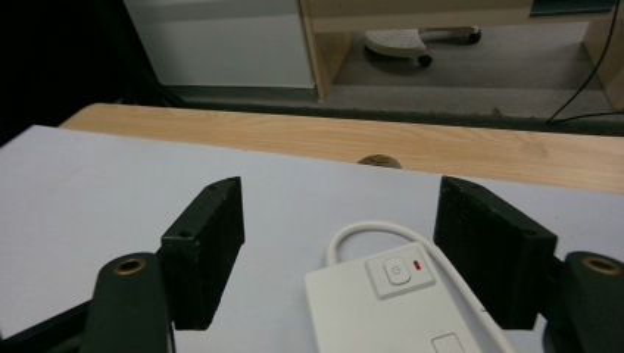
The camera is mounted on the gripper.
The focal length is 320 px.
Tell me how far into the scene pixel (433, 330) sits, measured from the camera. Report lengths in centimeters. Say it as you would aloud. Eighteen centimetres
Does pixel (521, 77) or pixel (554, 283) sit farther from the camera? Pixel (521, 77)
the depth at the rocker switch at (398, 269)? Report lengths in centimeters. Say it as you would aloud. Twenty-one centimetres
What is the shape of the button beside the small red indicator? The button is roughly rectangular with rounded corners.
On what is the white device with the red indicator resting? The white device is resting on the white surface of the table.
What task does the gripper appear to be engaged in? The gripper appears to be approaching the white device with a switch, possibly to grasp or operate it.
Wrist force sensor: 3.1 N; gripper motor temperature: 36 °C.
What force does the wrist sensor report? 3.1 N
